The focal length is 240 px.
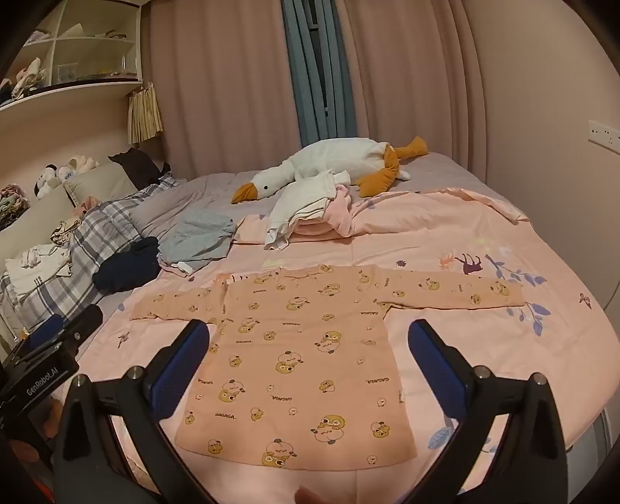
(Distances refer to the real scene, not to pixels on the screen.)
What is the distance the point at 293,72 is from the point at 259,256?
1193 millimetres

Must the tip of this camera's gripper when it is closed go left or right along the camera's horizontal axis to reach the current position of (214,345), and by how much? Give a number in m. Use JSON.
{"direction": "left", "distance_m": 0.195}

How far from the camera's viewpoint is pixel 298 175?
107.5cm

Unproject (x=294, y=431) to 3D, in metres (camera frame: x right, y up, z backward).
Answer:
(-0.023, -0.254, -0.265)

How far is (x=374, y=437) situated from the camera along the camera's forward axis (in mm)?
239

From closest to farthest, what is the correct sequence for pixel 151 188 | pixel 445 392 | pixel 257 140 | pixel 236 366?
pixel 445 392
pixel 236 366
pixel 151 188
pixel 257 140

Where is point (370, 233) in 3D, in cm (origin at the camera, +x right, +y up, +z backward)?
(18.5, 6.0, -71.4)

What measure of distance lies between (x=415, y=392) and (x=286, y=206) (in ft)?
2.003

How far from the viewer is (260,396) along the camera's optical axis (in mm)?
324

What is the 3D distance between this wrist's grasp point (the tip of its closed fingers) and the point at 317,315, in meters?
0.353

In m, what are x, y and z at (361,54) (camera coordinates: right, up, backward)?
(0.305, 1.185, -1.026)

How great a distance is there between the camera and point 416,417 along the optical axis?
0.251 metres

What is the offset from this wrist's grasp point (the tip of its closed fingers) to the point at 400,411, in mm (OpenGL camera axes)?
(128, -191, -136)

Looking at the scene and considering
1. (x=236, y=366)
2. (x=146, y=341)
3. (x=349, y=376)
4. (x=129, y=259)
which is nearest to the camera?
(x=349, y=376)

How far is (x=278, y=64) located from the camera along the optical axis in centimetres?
111.1

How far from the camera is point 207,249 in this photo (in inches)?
28.72

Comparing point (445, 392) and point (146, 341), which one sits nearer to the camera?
point (445, 392)

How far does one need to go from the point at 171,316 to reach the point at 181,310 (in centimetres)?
3.1

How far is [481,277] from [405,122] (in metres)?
1.162

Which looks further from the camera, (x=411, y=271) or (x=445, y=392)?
(x=411, y=271)

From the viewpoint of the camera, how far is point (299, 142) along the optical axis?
1.384 m

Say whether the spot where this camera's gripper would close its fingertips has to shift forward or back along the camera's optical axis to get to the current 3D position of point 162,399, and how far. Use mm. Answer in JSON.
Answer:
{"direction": "back", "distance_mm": 71}

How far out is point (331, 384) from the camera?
0.328m

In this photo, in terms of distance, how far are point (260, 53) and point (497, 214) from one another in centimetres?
154.7

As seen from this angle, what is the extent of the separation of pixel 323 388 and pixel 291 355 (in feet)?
0.290

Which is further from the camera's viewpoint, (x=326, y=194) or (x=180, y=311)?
(x=326, y=194)

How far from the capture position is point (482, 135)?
3.757 feet
